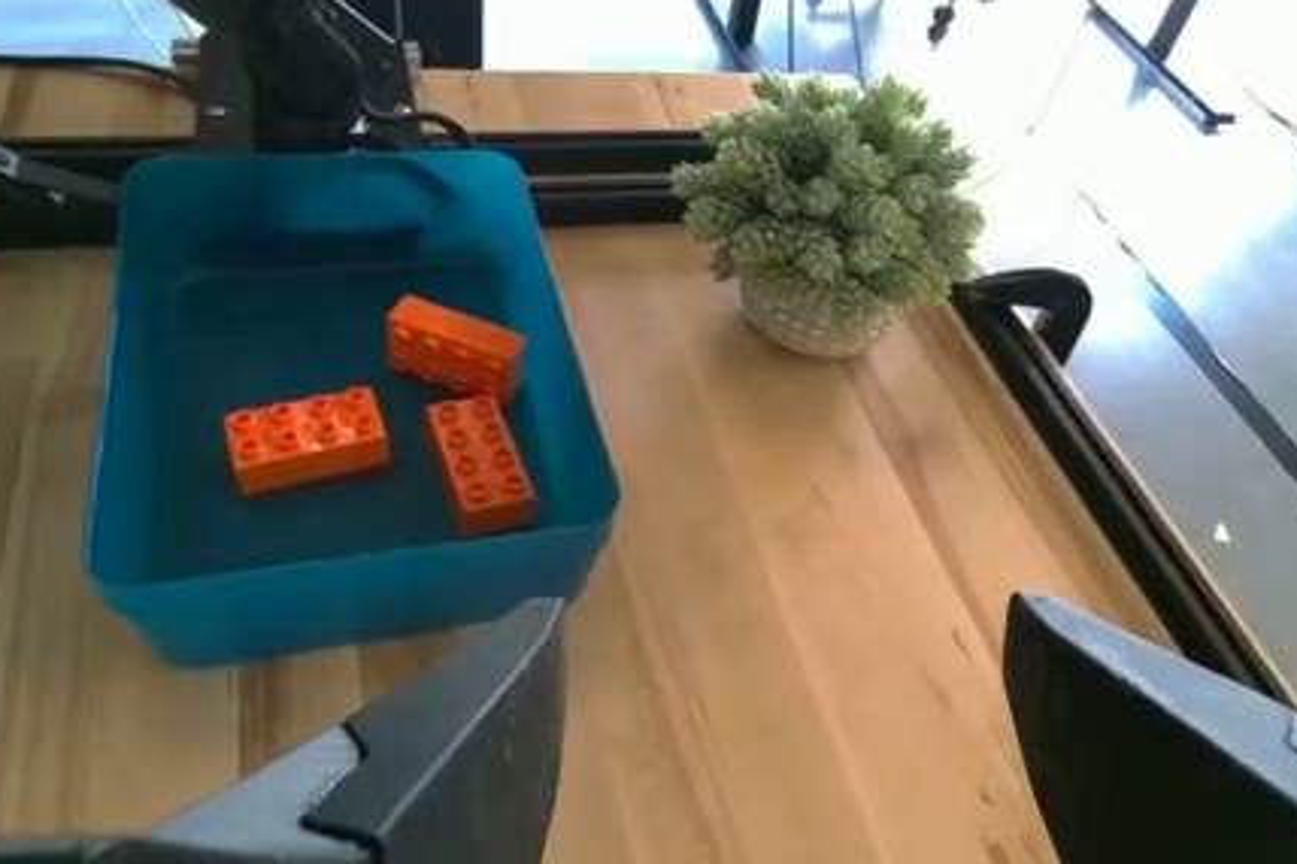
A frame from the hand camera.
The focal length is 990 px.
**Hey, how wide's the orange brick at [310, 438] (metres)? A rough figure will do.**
about 0.04 metres

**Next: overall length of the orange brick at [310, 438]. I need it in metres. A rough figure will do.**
about 0.06 metres

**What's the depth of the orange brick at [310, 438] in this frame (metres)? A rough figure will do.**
about 0.43 metres

